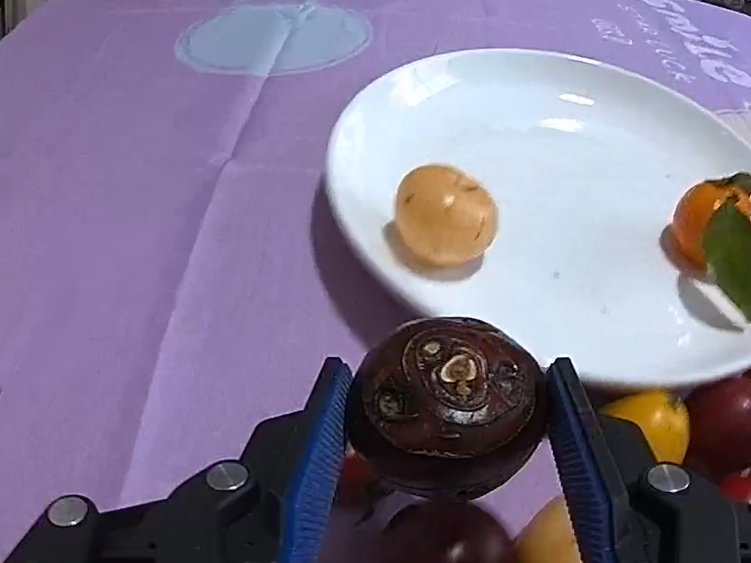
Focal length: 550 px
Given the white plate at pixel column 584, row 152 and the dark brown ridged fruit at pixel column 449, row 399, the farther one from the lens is the white plate.
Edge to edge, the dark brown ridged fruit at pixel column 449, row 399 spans 3.9 centimetres.
